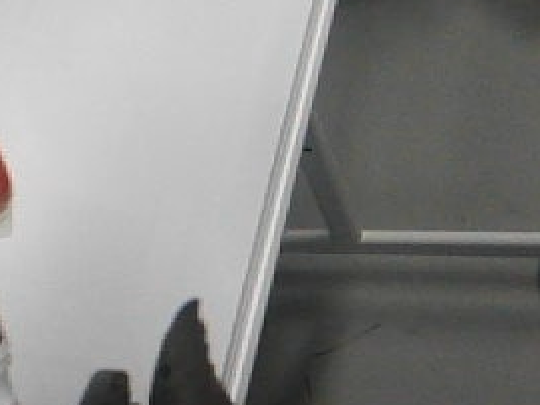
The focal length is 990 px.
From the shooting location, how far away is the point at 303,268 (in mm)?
1444

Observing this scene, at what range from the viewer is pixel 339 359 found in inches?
52.77

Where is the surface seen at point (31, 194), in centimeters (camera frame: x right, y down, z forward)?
(-11.7, -0.4, 47.5)

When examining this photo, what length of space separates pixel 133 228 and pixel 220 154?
0.091 meters

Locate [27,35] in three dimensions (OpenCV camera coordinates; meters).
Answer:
(-0.124, -0.086, 0.497)

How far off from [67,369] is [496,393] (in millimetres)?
889

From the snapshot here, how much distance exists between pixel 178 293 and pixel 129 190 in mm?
62

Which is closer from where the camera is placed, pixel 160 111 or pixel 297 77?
pixel 160 111

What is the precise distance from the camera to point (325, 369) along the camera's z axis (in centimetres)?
133.6

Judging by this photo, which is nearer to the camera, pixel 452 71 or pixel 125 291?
pixel 125 291

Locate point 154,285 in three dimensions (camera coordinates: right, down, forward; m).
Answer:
(-0.061, 0.044, 0.516)

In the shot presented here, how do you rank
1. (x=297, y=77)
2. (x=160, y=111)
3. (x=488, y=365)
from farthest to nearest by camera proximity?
(x=488, y=365) > (x=297, y=77) > (x=160, y=111)

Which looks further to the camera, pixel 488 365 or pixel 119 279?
pixel 488 365

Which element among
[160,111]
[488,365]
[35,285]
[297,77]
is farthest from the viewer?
[488,365]

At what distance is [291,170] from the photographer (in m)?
0.623

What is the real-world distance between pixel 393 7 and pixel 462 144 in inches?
13.30

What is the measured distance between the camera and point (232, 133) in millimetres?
599

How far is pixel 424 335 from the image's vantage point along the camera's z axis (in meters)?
1.326

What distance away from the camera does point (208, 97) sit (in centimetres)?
59.0

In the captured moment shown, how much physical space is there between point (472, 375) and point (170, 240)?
0.826 metres

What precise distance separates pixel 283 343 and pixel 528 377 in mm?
320

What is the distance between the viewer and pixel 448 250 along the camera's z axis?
1.330m

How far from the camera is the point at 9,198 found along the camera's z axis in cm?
22.4
